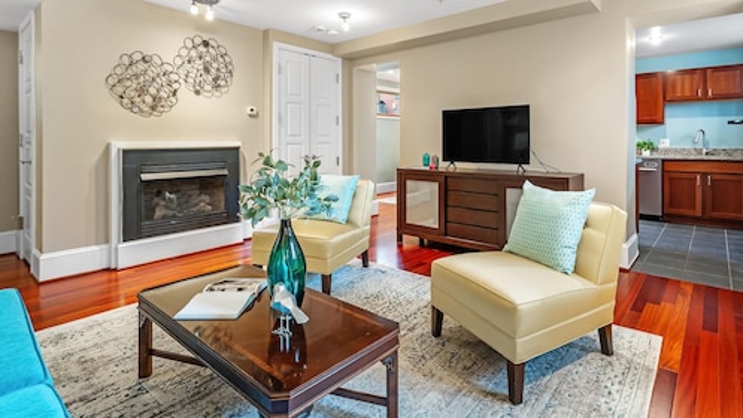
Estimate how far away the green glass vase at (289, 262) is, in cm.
167.9
